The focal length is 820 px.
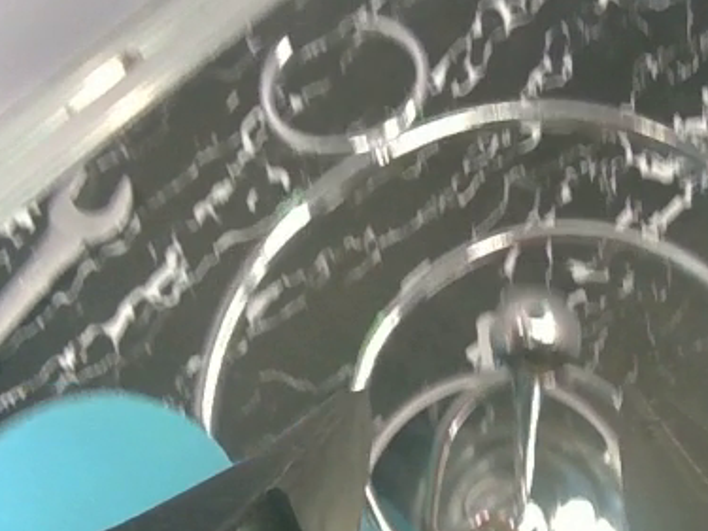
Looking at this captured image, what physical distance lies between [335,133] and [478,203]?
9.8 cm

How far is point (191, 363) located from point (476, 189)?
0.184 metres

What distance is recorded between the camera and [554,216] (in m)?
0.452

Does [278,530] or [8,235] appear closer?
[278,530]

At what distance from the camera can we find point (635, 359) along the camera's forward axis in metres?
0.413

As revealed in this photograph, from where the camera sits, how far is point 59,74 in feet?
1.965

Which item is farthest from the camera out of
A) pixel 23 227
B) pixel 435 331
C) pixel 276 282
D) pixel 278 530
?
pixel 23 227

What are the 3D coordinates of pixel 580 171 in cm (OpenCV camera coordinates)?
(13.1, -5.5, 46.0)

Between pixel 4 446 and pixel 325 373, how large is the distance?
0.256 metres

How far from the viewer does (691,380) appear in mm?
403

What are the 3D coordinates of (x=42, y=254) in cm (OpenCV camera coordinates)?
(-17.4, -0.6, 50.6)

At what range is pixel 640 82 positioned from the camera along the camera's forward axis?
0.474 metres

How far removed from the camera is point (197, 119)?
52.3 centimetres

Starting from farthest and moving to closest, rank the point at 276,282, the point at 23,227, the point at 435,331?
the point at 23,227, the point at 276,282, the point at 435,331

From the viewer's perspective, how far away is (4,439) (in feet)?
0.652

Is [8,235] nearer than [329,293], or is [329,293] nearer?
[329,293]

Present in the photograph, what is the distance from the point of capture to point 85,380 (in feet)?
1.551

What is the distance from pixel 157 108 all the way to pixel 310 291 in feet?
0.521

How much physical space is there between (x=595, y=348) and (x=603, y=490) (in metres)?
0.074

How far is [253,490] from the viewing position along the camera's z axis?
9.6 cm

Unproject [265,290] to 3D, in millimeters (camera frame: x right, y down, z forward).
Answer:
(-47, 14, 471)

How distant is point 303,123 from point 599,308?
0.209m

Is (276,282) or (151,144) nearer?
(276,282)
